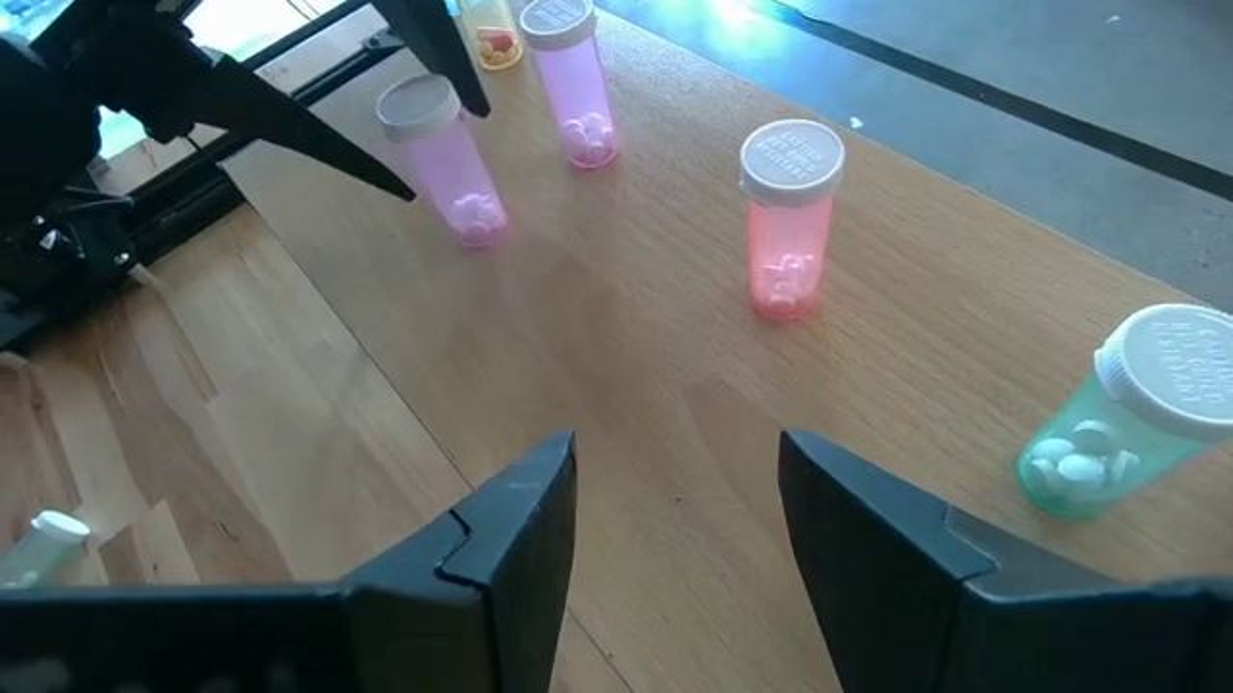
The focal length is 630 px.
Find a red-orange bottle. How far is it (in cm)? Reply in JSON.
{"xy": [788, 212], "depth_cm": 16.4}
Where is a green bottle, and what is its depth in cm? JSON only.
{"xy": [1129, 416], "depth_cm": 12.1}
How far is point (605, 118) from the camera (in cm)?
25.4
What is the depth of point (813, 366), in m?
0.196
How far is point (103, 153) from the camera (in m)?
0.604
